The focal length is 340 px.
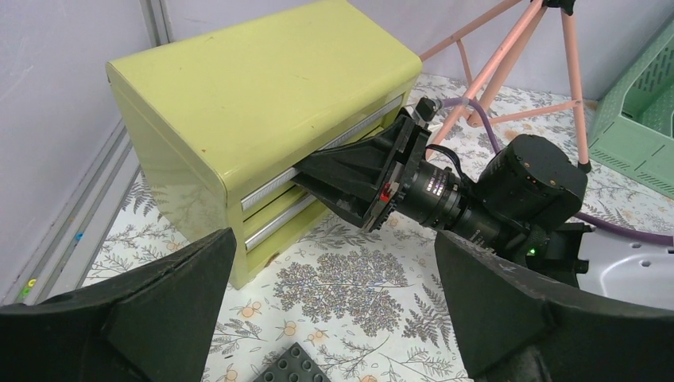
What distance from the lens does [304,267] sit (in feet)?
1.301

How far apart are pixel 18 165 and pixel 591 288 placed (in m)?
0.564

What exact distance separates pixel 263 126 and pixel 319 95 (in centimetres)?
6.6

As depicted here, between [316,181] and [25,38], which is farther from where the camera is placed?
[25,38]

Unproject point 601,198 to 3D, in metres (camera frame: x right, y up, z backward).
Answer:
(0.435, -0.006, -0.560)

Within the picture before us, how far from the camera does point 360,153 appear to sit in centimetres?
30.3

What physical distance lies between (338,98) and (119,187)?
12.55 inches

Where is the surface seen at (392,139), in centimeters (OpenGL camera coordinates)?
(4.9, 5.0, -31.2)

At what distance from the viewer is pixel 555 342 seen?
6.8cm

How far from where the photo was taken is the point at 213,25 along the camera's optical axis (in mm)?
654

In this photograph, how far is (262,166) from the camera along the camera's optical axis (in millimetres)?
249

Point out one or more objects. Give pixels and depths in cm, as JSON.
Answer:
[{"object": "desk", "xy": [382, 286], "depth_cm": 39.6}]

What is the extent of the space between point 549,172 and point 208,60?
290 mm

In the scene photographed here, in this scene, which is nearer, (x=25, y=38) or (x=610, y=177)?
(x=25, y=38)

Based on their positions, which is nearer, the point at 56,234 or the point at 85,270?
the point at 85,270

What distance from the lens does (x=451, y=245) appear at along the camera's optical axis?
129mm

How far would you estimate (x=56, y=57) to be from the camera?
1.313 ft

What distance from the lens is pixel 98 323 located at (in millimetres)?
65
